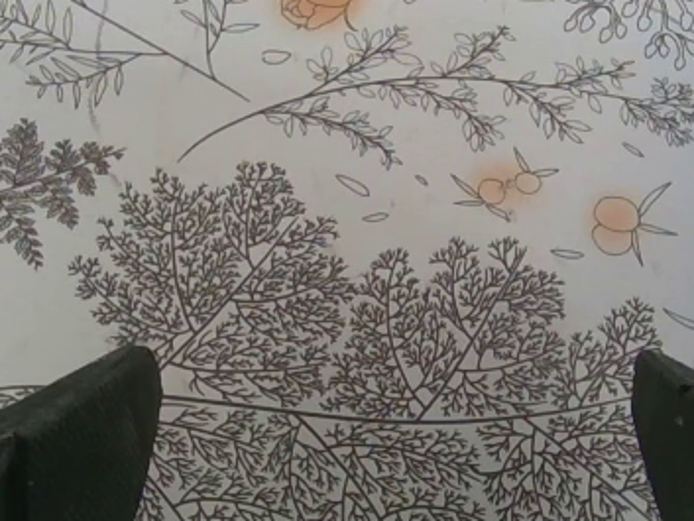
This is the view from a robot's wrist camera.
(1) What distance is the point at (254, 136) from the camera at in centimeters? Leave out the unit.
Solution: 18.8
(2) Camera distance of the point at (429, 122) in centimeters? Leave out the unit.
Solution: 18.9
(3) what depth is the point at (531, 313) at
Give it in centimeters. Leave out the unit.
Solution: 17.6
(4) Judging from the image, how far is the point at (378, 425) from the point at (10, 211) in centimeters? Leave out the unit.
Solution: 9.9
(5) Need depth of the point at (610, 453) from the camera. Give it in centimeters. Leave out the unit.
Solution: 16.8
(6) Checking: how far is the point at (10, 211) from my camera right now in centimeters? Leave out the unit.
Solution: 18.3
(7) The point at (429, 122) and the point at (531, 313): distance in centimeters? Leave out the unit.
Solution: 5.3
